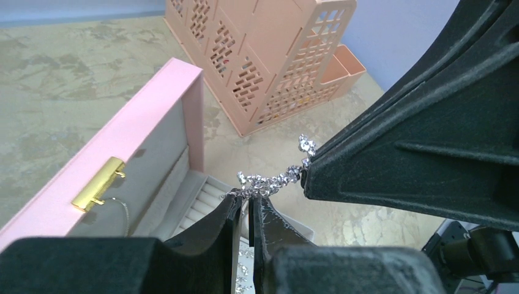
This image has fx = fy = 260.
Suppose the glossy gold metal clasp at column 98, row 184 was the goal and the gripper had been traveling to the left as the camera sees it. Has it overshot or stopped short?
stopped short
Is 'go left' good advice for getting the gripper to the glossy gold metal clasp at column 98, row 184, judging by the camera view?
yes
